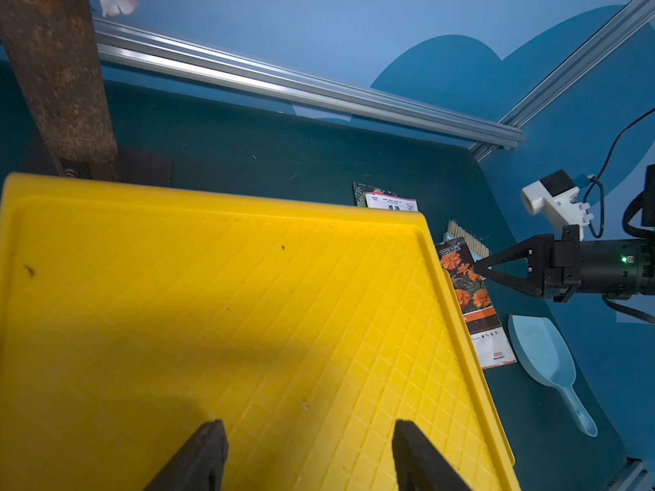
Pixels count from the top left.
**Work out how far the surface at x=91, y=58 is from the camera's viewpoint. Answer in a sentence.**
The z-distance from the camera to the surface at x=91, y=58 is 18.0 cm.

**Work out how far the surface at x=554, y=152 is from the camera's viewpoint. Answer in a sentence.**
The z-distance from the camera to the surface at x=554, y=152 is 64.9 cm.

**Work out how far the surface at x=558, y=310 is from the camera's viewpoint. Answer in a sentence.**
The z-distance from the camera to the surface at x=558, y=310 is 62.7 cm.

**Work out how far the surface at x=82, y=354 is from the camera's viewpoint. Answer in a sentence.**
The z-distance from the camera to the surface at x=82, y=354 is 8.5 cm.

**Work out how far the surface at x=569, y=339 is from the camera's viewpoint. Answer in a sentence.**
The z-distance from the camera to the surface at x=569, y=339 is 60.9 cm.

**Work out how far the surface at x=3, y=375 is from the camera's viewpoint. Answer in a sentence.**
The z-distance from the camera to the surface at x=3, y=375 is 7.5 cm.

